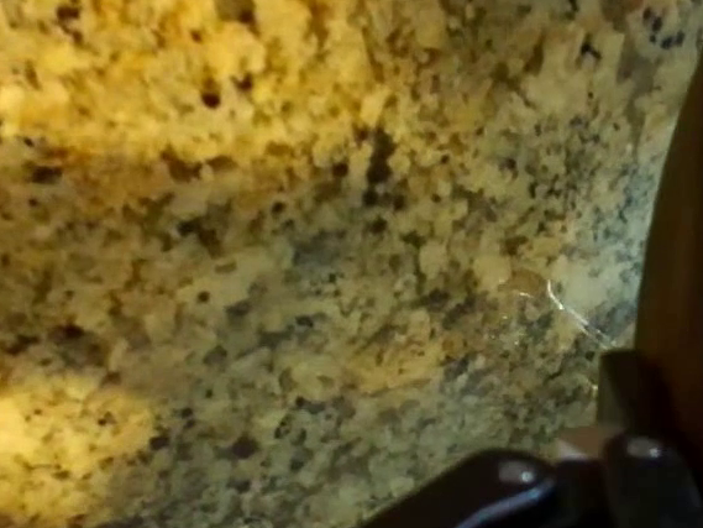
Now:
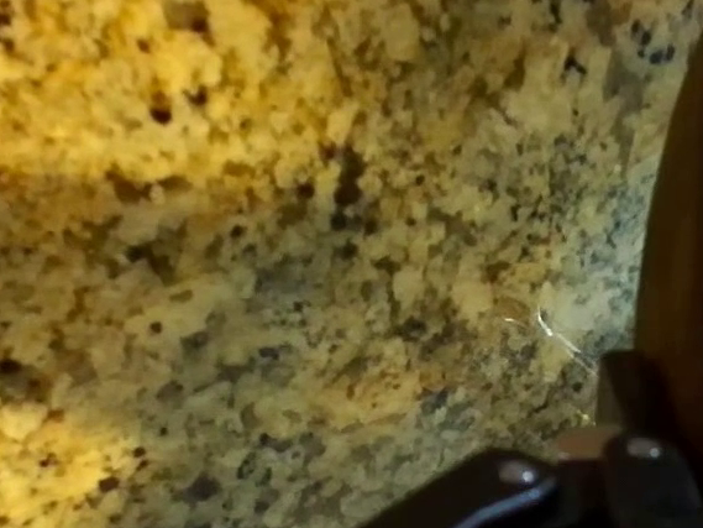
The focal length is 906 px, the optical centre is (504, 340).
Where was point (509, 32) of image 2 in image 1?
[529, 20]
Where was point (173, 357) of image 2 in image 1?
[219, 325]
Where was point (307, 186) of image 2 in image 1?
[341, 165]
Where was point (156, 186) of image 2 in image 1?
[205, 165]
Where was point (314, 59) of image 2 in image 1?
[349, 47]
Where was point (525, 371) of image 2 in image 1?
[541, 340]
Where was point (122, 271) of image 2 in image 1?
[174, 244]
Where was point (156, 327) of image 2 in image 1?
[203, 296]
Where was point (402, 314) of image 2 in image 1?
[427, 286]
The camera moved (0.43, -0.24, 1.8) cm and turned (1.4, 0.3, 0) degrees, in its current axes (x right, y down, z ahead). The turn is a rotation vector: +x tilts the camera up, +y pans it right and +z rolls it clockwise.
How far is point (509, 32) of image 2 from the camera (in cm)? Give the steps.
In image 1: (529, 20)
Lens distortion: small
Corrected for the turn = (529, 20) rotated by (-1.4, -0.3, 0) degrees = (524, 45)
Disparity in x = 524 − 509 = 15 px
Pixels from centre = 524 − 504 = 20 px
Depth = (focal length × move right − pixels from centre × move ahead) ÷ disparity = (906 × 0.43 − 20 × 1.8) ÷ 15 = (389.58 − 36) ÷ 15 = 353.58 ÷ 15 = 23.6 cm
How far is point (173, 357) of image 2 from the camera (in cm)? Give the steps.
In image 1: (219, 325)
Lens distortion: small
Corrected for the turn = (219, 325) rotated by (-1.4, -0.3, 0) degrees = (214, 347)
Disparity in x = 214 − 173 = 41 px
Pixels from centre = 214 − 504 = -290 px
Depth = (focal length × move right − pixels from centre × move ahead) ÷ disparity = (906 × 0.43 − (-290) × 1.8) ÷ 41 = (389.58 − (-522)) ÷ 41 = 911.58 ÷ 41 = 22.2 cm
